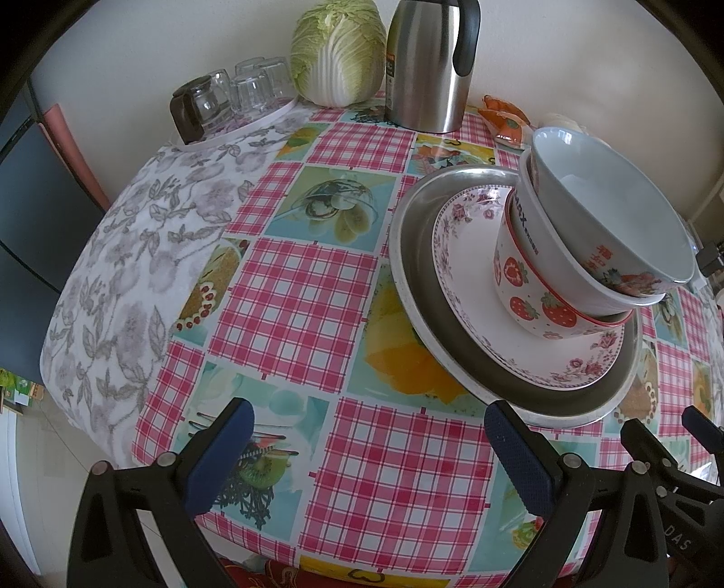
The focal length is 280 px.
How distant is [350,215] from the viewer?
267 millimetres

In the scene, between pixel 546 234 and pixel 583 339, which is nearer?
pixel 546 234

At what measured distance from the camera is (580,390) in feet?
0.448

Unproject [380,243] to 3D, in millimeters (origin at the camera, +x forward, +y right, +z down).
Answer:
(253, 13, -70)

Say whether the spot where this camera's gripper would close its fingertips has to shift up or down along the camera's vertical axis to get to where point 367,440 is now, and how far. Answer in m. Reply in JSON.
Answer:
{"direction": "down", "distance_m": 0.052}

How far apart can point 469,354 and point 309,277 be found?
0.497 ft

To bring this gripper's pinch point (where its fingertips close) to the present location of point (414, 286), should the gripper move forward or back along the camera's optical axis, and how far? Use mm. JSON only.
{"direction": "forward", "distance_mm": 34}

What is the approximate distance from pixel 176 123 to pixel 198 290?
1.085 feet

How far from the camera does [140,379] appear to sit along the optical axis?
0.658ft

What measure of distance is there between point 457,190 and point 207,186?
12.34 inches

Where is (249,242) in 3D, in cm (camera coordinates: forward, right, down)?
(25.7, -12.0, -7.8)

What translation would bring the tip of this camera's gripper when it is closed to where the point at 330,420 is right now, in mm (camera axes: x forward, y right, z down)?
(61, -26, 39)

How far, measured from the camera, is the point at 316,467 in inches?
6.88

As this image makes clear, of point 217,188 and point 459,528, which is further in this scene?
point 217,188

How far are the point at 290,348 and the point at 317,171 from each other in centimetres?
21.7

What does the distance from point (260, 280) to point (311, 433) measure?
0.463 ft

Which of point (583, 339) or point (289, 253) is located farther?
point (289, 253)

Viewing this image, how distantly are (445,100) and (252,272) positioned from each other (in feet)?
1.137

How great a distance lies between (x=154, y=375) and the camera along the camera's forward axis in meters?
0.203

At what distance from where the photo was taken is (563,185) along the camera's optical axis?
8.1 centimetres

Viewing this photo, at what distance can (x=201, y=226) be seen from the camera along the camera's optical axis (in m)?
0.271

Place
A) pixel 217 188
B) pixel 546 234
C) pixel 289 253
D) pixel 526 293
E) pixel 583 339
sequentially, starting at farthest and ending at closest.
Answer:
pixel 217 188 → pixel 289 253 → pixel 583 339 → pixel 526 293 → pixel 546 234

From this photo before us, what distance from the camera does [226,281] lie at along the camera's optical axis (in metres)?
0.240

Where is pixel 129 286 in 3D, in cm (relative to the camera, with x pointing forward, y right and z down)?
(24.3, -28.7, -3.9)

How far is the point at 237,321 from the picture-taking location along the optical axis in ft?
0.732

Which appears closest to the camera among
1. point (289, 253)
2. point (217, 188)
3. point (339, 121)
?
point (289, 253)

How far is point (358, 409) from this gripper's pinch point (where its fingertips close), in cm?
7.2
